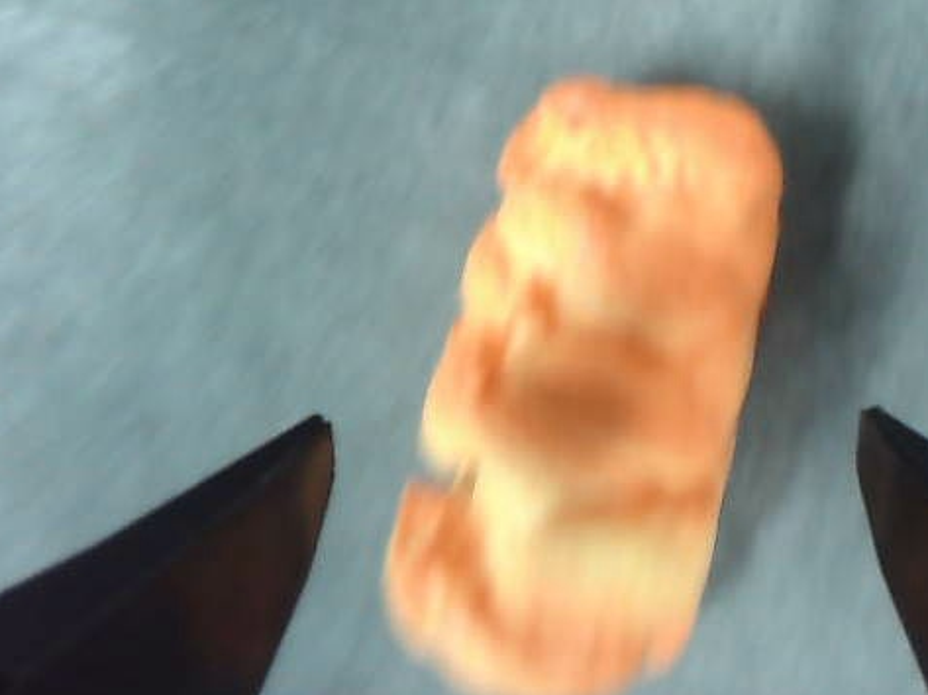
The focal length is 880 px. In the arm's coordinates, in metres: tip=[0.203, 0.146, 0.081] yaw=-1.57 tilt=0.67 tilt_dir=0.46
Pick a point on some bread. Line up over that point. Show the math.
Bread: pixel (546, 576)
Spot straight below the gripper: (645, 440)
Error right in the image ≈ -0.017 m
Error up in the image ≈ -0.021 m
Image right, in the arm's axes = (cos(yaw), sin(yaw)) = (cos(-1.57), sin(-1.57)) = (0.001, -1.000)
Image up, in the arm's axes = (-sin(yaw), cos(yaw)) = (1.000, 0.001)
Move = error right * image right + error up * image up = -0.017 * (0.001, -1.000) + (-0.021) * (1.000, 0.001) = (-0.021, 0.017) m
New position = tip + move = (0.203, 0.146) + (-0.021, 0.017) = (0.182, 0.163) m
Distance to move = sqrt((-0.021)^2 + 0.017^2) = 0.027 m
Lined up to begin with (within 0.02 m)? 0.027 >= 0.02, so no
